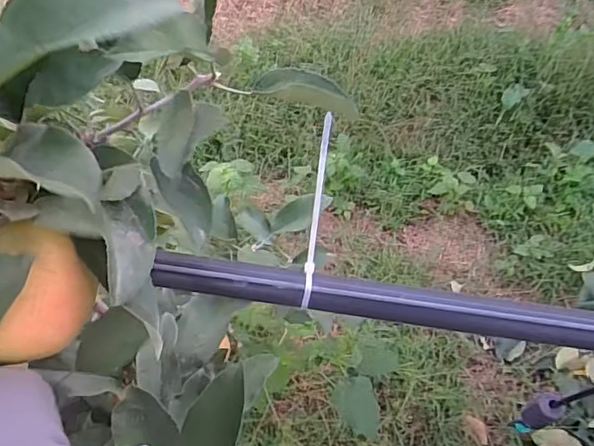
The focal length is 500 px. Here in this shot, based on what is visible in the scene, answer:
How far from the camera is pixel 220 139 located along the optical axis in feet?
5.21

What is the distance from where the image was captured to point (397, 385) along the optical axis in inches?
43.03

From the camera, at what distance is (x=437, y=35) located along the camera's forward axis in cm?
179.2

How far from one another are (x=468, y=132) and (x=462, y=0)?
2.163ft

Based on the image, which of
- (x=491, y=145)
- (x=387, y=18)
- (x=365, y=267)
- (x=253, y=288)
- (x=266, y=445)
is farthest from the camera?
(x=387, y=18)

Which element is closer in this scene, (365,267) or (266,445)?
(266,445)

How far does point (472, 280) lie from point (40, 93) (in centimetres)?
123.0

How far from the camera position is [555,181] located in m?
1.49

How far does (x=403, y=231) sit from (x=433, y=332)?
0.34 metres

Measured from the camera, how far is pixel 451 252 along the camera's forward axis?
1407mm

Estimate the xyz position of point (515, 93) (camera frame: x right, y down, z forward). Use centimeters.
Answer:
(70.8, -41.9, 163.5)

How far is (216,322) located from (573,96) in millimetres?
1573

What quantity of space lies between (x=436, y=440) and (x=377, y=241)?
1.751 feet

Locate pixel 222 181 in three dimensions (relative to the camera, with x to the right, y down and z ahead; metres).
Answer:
(-0.185, -0.102, 1.253)

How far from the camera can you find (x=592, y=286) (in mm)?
719

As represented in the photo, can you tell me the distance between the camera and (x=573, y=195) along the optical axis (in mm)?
1455

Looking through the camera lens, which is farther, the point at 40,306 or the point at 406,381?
the point at 406,381

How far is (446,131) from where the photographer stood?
5.344ft

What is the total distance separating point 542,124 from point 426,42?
0.49m

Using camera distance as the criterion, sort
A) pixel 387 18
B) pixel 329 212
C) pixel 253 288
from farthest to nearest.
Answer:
pixel 387 18, pixel 329 212, pixel 253 288

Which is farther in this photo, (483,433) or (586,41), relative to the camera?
(586,41)

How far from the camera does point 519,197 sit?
1471mm

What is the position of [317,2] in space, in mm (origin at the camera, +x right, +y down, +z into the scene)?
(84, -894, 2043)
